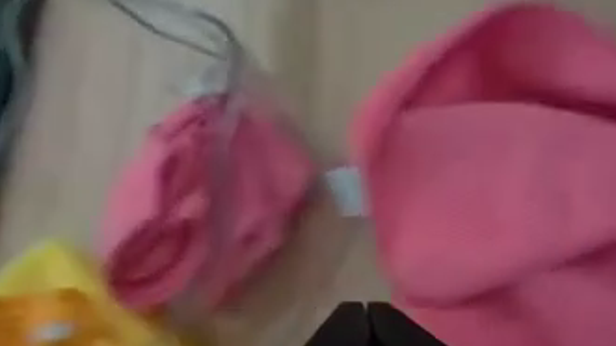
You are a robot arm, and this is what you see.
**what is distance between the crumpled pink towel at pixel [596, 246] and the point at [136, 315]**
0.182m

**Need depth of the point at [322, 64] from the camera.**
0.316m

**Now determine: the point at [533, 45] or the crumpled pink towel at pixel [596, 246], which is farther from the camera?**
the point at [533, 45]

**Looking at this photo, what's the depth of the point at [136, 315]?**
0.255m

**How far would I have to move to get from the point at [339, 26] to the point at [308, 38] in a straight line?**
0.019m

**The point at [322, 64] and the point at [160, 242]: distance?**
0.126m

